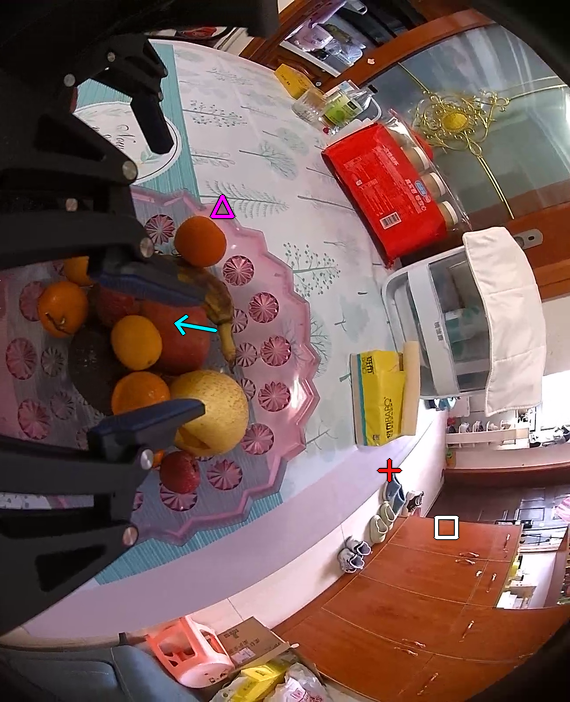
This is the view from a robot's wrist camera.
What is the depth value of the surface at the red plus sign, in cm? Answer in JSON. {"estimate_cm": 40.9}
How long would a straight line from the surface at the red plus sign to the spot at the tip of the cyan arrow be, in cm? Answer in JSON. {"estimate_cm": 42.8}
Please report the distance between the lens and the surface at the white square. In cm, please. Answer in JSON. {"estimate_cm": 128.3}
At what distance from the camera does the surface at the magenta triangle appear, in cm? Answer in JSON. {"estimate_cm": 21.2}
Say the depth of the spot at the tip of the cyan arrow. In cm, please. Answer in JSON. {"estimate_cm": 18.2}
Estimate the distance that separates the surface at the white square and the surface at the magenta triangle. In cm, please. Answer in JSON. {"estimate_cm": 218.1}
